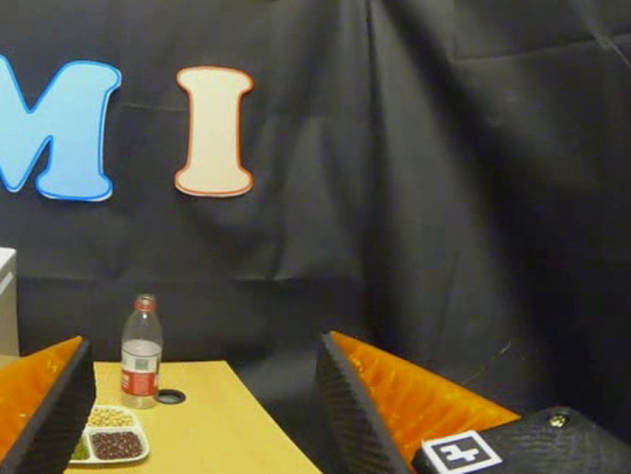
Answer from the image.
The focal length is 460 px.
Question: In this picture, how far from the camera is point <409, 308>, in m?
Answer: 0.898 metres from the camera.

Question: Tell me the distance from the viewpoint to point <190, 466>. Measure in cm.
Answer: It's roughly 50.8 centimetres from the lens.

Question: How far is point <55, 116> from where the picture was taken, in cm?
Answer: Roughly 70.6 centimetres.

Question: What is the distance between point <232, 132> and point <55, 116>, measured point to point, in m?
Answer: approx 0.366 metres

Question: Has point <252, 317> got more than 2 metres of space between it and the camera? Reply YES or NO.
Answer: NO

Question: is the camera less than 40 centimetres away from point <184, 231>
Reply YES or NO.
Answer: NO

